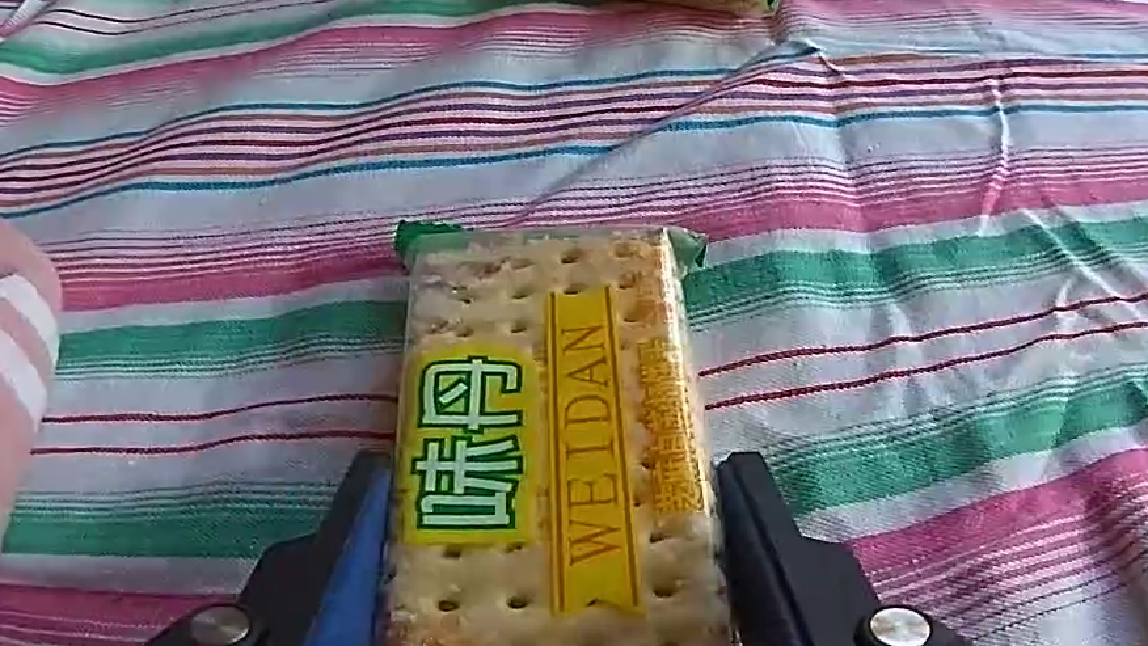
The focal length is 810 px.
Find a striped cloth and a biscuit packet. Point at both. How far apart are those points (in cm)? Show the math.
Striped cloth: at (1144, 281), depth ≈ 15.1 cm
Biscuit packet: at (554, 583), depth ≈ 9.8 cm
Offset in the image plane ≈ 14.1 cm
Depth offset = 15.1 - 9.8 = 5.3 cm
Distance = √(offset in the image plane² + depth offset²) = √(14.1² + 5.3²) = 15.1 cm
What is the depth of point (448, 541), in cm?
10.4
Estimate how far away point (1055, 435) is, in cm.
12.6
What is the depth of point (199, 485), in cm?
13.1
